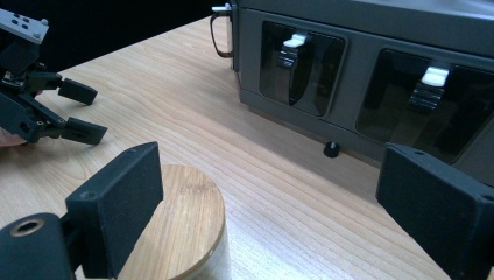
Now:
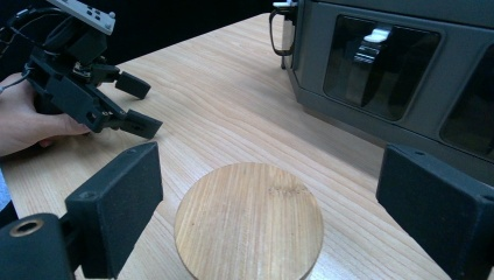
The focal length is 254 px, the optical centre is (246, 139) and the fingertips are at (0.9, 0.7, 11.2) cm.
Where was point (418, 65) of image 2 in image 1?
[332, 67]
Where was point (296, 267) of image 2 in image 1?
[193, 255]
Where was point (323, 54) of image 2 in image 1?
[255, 57]
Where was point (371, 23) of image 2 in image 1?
[290, 29]
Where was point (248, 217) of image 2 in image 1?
[158, 215]
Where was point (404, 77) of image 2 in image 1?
[323, 77]
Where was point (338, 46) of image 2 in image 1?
[266, 49]
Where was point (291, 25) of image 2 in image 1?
[231, 28]
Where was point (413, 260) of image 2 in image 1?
[332, 240]
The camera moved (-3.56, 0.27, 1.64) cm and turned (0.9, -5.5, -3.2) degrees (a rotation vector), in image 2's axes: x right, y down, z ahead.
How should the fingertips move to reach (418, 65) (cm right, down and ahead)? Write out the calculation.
Match in image 1: (332, 67)
Lens distortion: small
Without the rotation = (332, 67) rotated by (-0.9, 5.5, 3.2) degrees = (364, 74)
Shift in x = 364 − 418 = -54 px
Pixels from centre = 364 − 246 = 118 px
Depth = (focal length × move right − pixels from centre × move ahead) ÷ shift = (254 × (-3.56) − 118 × 1.64) ÷ (-54) = (-904.24 − 193.52) ÷ (-54) = -1097.76 ÷ (-54) = 20.3 cm
Right of the camera ≈ 13.9 cm
Down from the camera ≈ -6.0 cm
Offset = (right, down, depth) − fingertips = (13.9, -6.0, 20.3) − (0.9, 0.7, 11.2) = (13.0, -6.7, 9.1) cm
Would the fingertips close on that exact spot? no
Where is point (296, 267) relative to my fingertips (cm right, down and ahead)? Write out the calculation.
Match in image 1: (193, 255)
Lens distortion: small
Without the rotation = (193, 255) rotated by (-0.9, 5.5, 3.2) degrees = (211, 255)
Shift in x = 211 − 296 = -85 px
Pixels from centre = 211 − 246 = -35 px
Depth = (focal length × move right − pixels from centre × move ahead) ÷ shift = (254 × (-3.56) − (-35) × 1.64) ÷ (-85) = (-904.24 − (-57.4)) ÷ (-85) = -846.84 ÷ (-85) = 10.0 cm
Right of the camera = (x − centre x) × depth ÷ focal length = (296 − 246) × 10.0 ÷ 254 = 2.0 cm
Down from the camera = (y − centre y) × depth ÷ focal length = (267 − 139) × 10.0 ÷ 254 = 5.0 cm
Offset = (right, down, depth) − fingertips = (2.0, 5.0, 10.0) − (0.9, 0.7, 11.2) = (1.1, 4.3, -1.2) cm
Would the fingertips close on that exact spot? no
